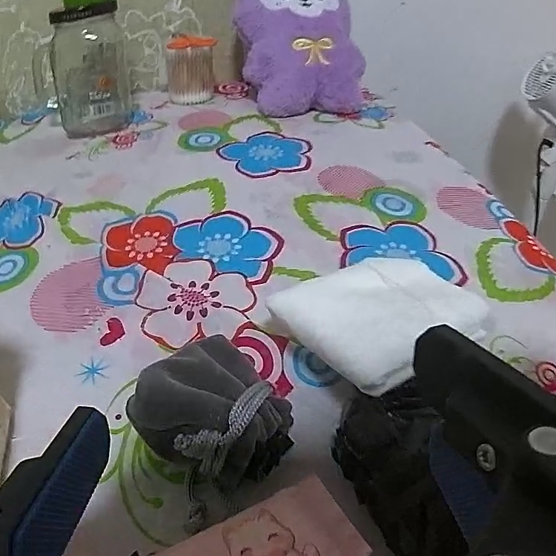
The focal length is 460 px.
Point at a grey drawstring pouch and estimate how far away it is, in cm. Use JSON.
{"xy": [213, 419], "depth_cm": 15.4}
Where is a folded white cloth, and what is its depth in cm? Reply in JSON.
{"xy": [378, 321], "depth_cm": 17.9}
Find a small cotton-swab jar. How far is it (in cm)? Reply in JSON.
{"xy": [190, 67], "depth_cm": 47.0}
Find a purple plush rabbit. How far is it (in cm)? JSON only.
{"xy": [300, 37], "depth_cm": 43.1}
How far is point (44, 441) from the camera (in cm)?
18.4
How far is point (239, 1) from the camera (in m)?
0.447
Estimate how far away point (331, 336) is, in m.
0.179
